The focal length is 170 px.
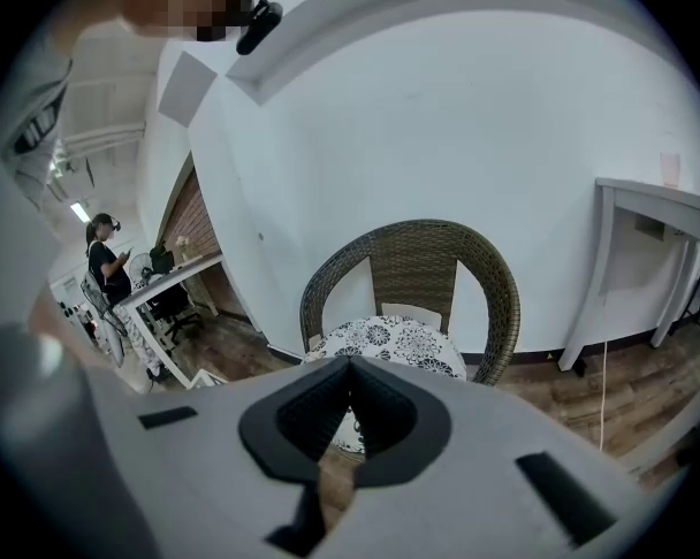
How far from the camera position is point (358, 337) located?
50.9 centimetres

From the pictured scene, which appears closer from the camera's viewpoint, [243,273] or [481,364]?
[481,364]

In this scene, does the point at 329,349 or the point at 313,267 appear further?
the point at 313,267

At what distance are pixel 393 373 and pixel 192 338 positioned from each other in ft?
7.669

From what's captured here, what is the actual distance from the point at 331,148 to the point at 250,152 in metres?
0.320

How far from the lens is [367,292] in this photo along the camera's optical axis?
684 millimetres

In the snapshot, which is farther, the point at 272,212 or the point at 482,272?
the point at 272,212

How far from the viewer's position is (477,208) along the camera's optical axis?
408 mm

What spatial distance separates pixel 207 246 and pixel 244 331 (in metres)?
0.838

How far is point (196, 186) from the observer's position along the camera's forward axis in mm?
994

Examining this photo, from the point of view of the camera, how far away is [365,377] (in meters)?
0.089

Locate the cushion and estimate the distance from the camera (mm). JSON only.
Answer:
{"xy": [395, 339], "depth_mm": 476}

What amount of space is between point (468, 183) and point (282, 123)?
703mm

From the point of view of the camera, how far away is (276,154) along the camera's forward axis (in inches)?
23.22

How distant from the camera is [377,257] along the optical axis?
557 mm

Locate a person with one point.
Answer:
(106, 259)

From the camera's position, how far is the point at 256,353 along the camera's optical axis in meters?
1.132

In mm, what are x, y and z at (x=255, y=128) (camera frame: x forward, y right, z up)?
(509, -387, 613)

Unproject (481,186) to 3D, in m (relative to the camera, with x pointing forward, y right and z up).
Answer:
(0.375, 0.365, 0.252)
